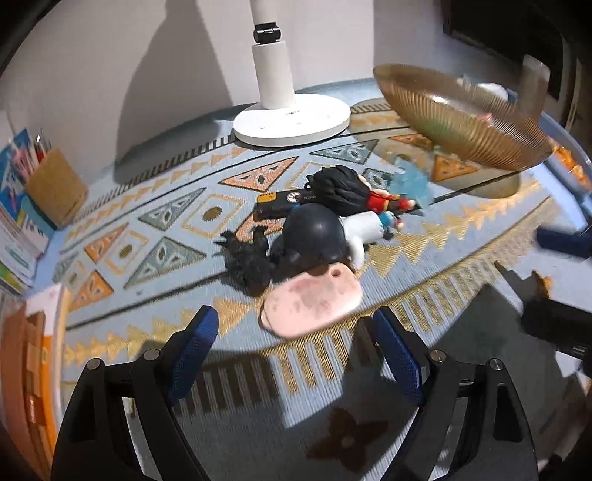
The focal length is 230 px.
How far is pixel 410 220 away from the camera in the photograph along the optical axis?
0.159 m

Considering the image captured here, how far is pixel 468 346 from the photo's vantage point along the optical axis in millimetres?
99

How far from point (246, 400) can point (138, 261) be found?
5.86 inches

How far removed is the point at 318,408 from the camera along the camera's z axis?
0.318ft

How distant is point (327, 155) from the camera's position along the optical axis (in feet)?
0.721

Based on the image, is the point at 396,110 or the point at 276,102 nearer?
the point at 396,110

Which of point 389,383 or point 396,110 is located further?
point 396,110

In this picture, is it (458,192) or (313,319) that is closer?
(313,319)

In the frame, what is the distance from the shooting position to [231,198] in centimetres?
19.7

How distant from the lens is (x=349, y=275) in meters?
0.129

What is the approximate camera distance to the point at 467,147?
0.154 m

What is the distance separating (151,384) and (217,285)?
9.6 centimetres

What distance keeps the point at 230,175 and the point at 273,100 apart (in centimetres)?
14.0

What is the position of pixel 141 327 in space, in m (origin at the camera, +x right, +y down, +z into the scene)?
(-0.111, 0.059, 0.133)

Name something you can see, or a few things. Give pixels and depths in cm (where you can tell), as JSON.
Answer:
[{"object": "cork pen holder", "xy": [56, 189]}, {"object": "spiky black creature", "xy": [248, 259], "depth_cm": 13.7}, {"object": "black bar", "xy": [285, 202], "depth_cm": 17.0}, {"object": "amber ribbed bowl", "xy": [463, 130], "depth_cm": 13.8}]

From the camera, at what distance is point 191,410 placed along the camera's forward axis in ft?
0.324

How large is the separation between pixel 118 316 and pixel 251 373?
0.403 feet

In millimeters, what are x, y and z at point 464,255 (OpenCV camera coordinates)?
(128, 6, 135)
